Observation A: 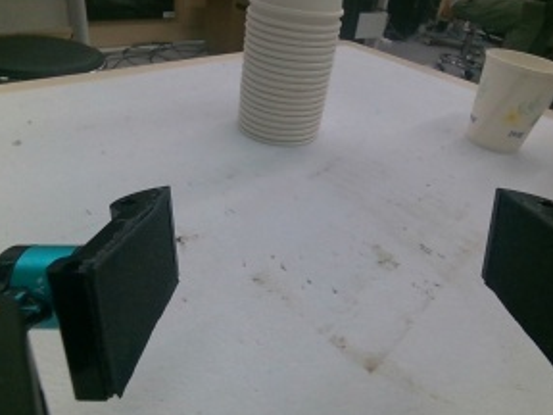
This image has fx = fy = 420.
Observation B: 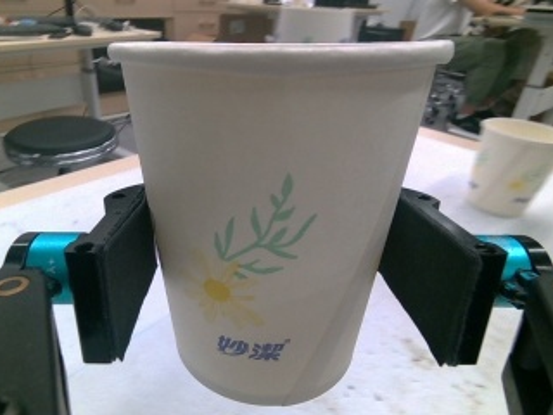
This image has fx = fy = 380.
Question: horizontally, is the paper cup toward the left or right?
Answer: right

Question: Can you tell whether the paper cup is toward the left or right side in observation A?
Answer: right

